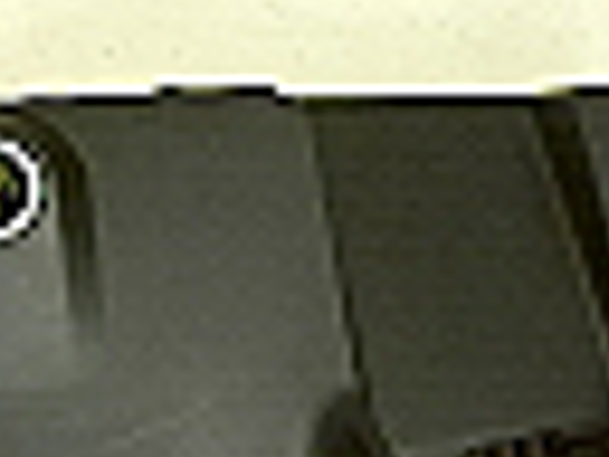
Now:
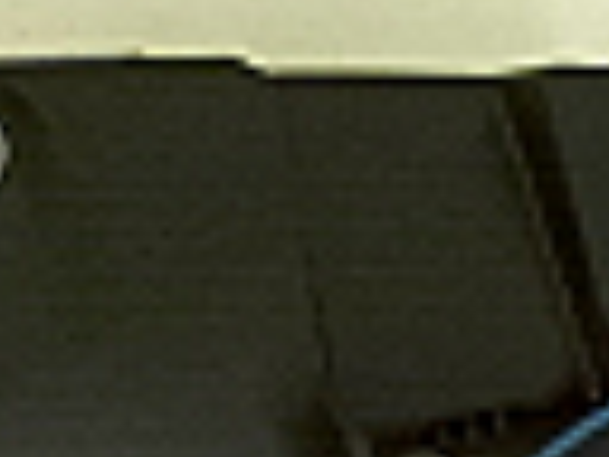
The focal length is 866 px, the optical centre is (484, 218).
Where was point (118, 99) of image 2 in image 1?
[152, 132]
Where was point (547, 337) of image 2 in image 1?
[583, 363]
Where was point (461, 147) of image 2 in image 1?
[493, 171]
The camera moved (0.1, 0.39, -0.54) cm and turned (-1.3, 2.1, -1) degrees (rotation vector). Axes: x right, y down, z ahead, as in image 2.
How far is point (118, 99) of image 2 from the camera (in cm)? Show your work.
Match in image 1: (152, 132)
Lens distortion: small
Without the rotation = (152, 132) rotated by (1.3, -2.1, 1) degrees = (116, 105)
Shift in y = 105 - 99 = 6 px, too small to triangulate
Depth by eye ≈ 46.7 cm
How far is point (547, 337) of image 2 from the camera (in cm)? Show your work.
Match in image 1: (583, 363)
Lens distortion: small
Without the rotation = (583, 363) rotated by (1.3, -2.1, 1) degrees = (548, 344)
Shift in y = 344 - 337 = 7 px, too small to triangulate
Depth by eye ≈ 57.3 cm
